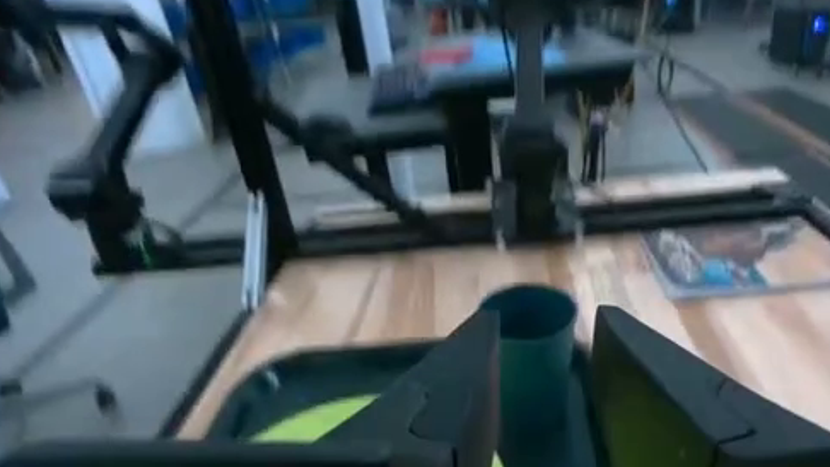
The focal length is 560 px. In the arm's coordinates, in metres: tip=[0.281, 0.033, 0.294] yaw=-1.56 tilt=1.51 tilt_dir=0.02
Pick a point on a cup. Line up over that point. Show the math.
Cup: pixel (533, 308)
Going straight down, the gripper lands: below the image
Offset right in the image ≈ 0.003 m
Offset up in the image ≈ 0.327 m
Image right, in the arm's axes = (cos(yaw), sin(yaw)) = (cos(-1.56), sin(-1.56)) = (0.011, -1.000)
Image up, in the arm's axes = (-sin(yaw), cos(yaw)) = (1.000, 0.011)
Move = offset right × image right + offset up × image up = 0.003 × (0.011, -1.000) + 0.327 × (1.000, 0.011) = (0.327, 0.001) m
New position = tip + move = (0.281, 0.033) + (0.327, 0.001) = (0.608, 0.034) m
Length of the move = √(0.327² + 0.001²) = 0.327 m
Lined up already (within 0.02 m)? 0.327 ≥ 0.02, so no
